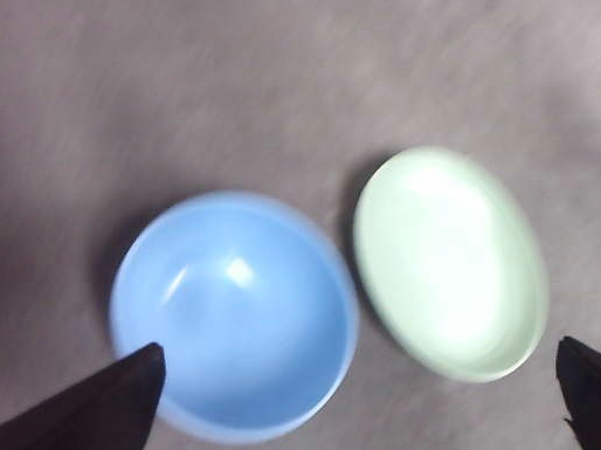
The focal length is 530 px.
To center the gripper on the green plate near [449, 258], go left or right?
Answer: Right.
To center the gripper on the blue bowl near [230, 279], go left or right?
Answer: Left.
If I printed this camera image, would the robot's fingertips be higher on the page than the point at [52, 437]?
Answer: Yes.
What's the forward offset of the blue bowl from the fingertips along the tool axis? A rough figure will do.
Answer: 0.21 m.
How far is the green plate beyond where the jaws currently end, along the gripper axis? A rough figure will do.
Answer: 0.33 m.
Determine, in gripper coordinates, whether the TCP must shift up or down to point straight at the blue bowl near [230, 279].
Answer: Down.
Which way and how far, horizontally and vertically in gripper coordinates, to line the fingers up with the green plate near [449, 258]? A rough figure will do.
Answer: Right: 0.08 m, down: 0.12 m.
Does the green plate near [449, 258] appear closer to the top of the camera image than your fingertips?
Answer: Yes.
